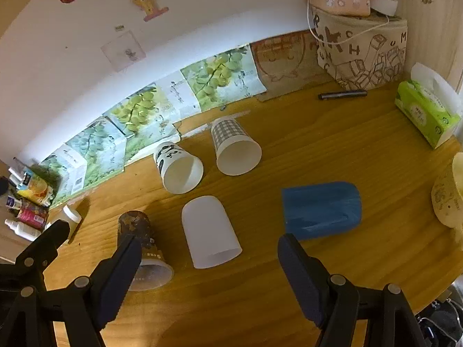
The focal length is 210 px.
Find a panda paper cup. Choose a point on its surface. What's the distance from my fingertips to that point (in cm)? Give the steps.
Where the fingertips would meet: at (212, 239), depth ≈ 12.9 cm
Panda paper cup: at (181, 170), depth ≈ 34.6 cm
Forward = object depth - fingertip depth = 34.6 - 12.9 = 21.7 cm
Right of the fingertips ≈ -4.9 cm
Down from the fingertips ≈ -5.2 cm
Total distance = sqrt(forward^2 + right^2 + down^2) = sqrt(21.7^2 + (-4.9)^2 + (-5.2)^2) = 22.8 cm
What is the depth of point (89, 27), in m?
0.278
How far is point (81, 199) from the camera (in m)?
0.490
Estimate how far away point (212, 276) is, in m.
0.291
